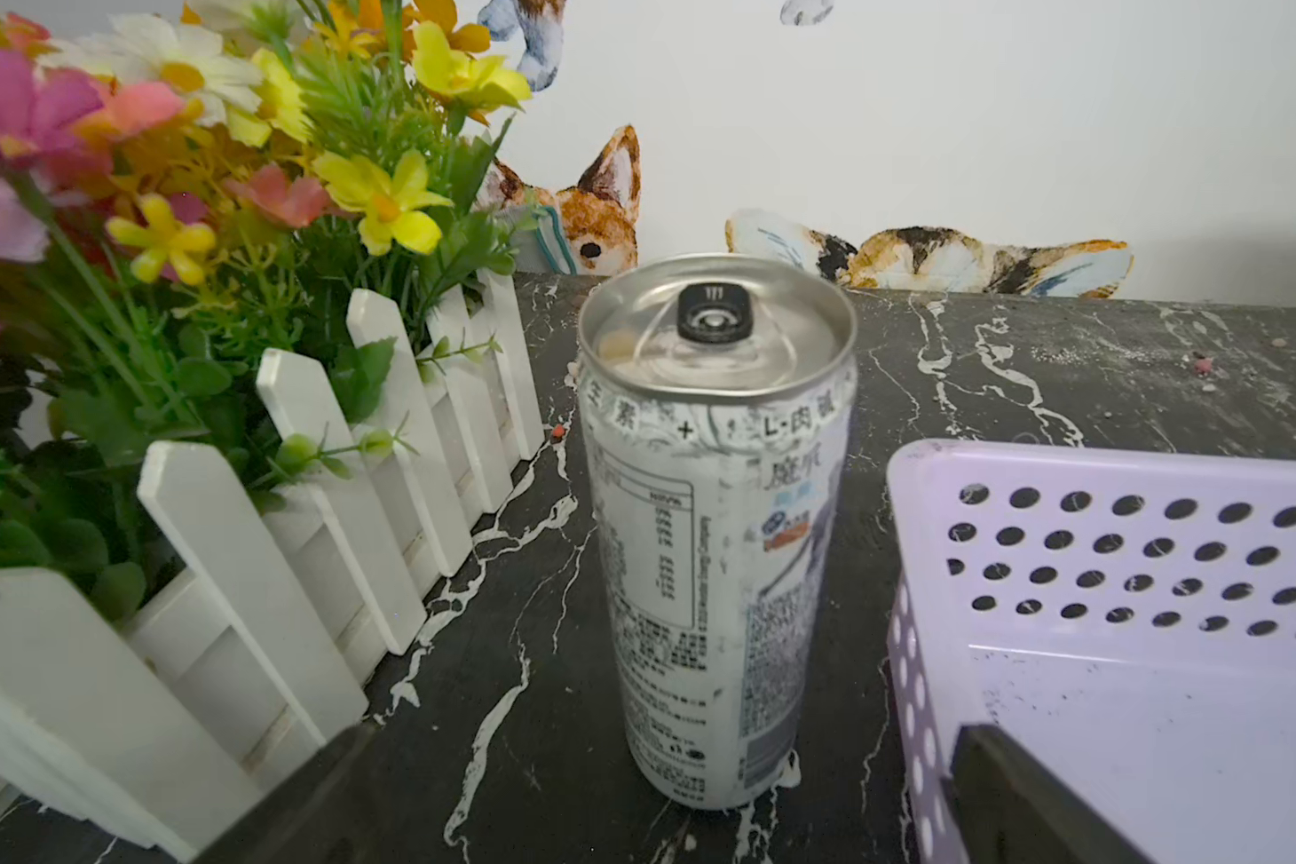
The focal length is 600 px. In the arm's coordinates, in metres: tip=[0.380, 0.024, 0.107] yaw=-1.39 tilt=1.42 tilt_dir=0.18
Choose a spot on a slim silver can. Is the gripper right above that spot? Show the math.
Slim silver can: pixel (714, 385)
Going straight down, the gripper lands: below the picture
Gap right in the picture ≈ 0.008 m
Gap up in the picture ≈ 0.037 m
Picture right, in the arm's axes = (cos(yaw), sin(yaw)) = (cos(-1.39), sin(-1.39)) = (0.180, -0.984)
Picture up, in the arm's axes = (-sin(yaw), cos(yaw)) = (0.984, 0.180)
Move = gap right * picture right + gap up * picture up = 0.008 * (0.180, -0.984) + 0.037 * (0.984, 0.180) = (0.038, -0.001) m
Goal = tip + move = (0.380, 0.024) + (0.038, -0.001) = (0.418, 0.023) m
Distance to move = sqrt(0.038^2 + (-0.001)^2) = 0.038 m
Lined up (within 0.02 m)? 0.038 >= 0.02, so no
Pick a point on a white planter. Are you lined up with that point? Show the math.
White planter: pixel (152, 726)
Going straight down, the gripper lands: below the picture
Gap right in the picture ≈ -0.120 m
Gap up in the picture ≈ 0.025 m
Picture right, in the arm's axes = (cos(yaw), sin(yaw)) = (cos(-1.39), sin(-1.39)) = (0.180, -0.984)
Picture up, in the arm's axes = (-sin(yaw), cos(yaw)) = (0.984, 0.180)
Move = gap right * picture right + gap up * picture up = -0.120 * (0.180, -0.984) + 0.025 * (0.984, 0.180) = (0.003, 0.123) m
Goal = tip + move = (0.380, 0.024) + (0.003, 0.123) = (0.383, 0.147) m
Distance to move = sqrt(0.003^2 + 0.123^2) = 0.123 m
Lined up (within 0.02 m)? 0.123 >= 0.02, so no
